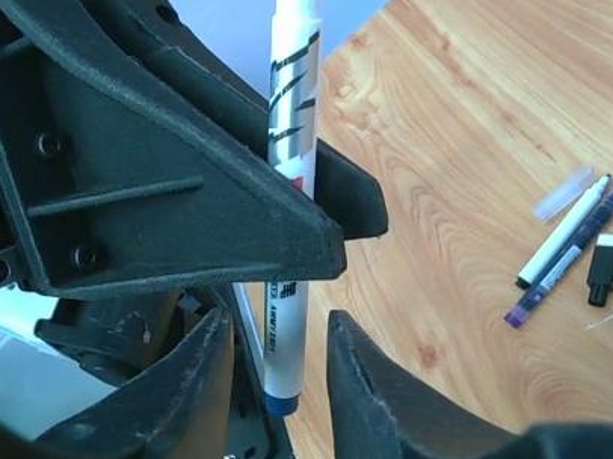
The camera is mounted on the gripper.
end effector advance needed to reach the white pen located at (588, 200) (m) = 0.161
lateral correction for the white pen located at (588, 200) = right
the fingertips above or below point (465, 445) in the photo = above
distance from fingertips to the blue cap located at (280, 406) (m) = 0.021
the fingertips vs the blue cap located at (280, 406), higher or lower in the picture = higher
